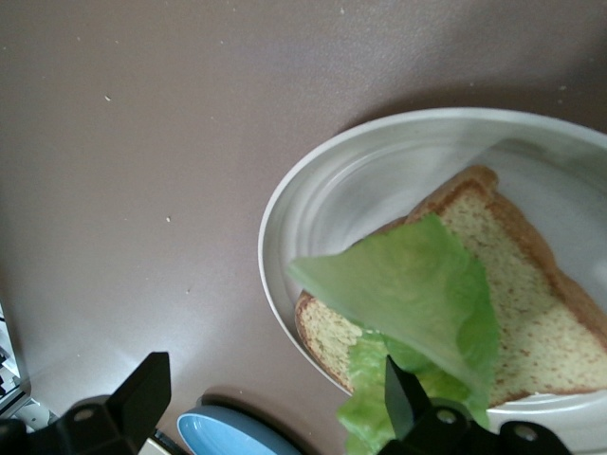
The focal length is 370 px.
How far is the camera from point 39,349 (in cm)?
69.0

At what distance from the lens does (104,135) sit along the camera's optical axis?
0.26m

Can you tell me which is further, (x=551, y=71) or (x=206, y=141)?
(x=206, y=141)

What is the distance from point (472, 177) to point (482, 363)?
6.9 cm

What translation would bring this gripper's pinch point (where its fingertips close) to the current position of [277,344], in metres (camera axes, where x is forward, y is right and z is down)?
(0.135, -0.012, 0.034)

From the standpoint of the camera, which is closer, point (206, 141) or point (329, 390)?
point (206, 141)

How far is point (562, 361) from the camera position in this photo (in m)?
0.15

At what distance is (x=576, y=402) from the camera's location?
6.99 inches

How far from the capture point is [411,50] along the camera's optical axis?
0.464 feet

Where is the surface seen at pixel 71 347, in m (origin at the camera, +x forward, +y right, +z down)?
(0.579, -0.373, 0.188)

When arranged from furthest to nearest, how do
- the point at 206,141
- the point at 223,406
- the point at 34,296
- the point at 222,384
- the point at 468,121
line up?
the point at 34,296, the point at 223,406, the point at 222,384, the point at 206,141, the point at 468,121

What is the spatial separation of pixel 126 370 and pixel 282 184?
472 millimetres

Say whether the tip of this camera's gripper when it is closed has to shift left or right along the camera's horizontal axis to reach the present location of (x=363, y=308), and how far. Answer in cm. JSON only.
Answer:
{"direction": "right", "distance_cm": 3.1}

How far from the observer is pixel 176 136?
0.22m

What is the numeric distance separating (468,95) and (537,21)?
3.0cm

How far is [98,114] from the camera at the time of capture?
0.25 metres

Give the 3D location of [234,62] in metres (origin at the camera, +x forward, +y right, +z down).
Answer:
(0.179, -0.035, -0.082)

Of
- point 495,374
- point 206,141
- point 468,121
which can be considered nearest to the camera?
point 468,121

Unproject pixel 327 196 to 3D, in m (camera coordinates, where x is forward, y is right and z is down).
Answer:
(0.184, 0.011, -0.016)

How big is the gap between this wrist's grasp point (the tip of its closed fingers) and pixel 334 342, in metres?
0.06

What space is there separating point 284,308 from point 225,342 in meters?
0.14

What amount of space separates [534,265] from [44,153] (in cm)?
35.9

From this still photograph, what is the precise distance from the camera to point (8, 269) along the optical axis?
51.8 centimetres

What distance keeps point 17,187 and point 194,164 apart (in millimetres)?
256

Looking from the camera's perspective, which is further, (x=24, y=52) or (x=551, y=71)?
(x=24, y=52)

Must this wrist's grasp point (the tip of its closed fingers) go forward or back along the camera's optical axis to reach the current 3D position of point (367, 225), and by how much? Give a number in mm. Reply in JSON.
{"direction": "forward", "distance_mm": 21}

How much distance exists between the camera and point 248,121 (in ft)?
0.64
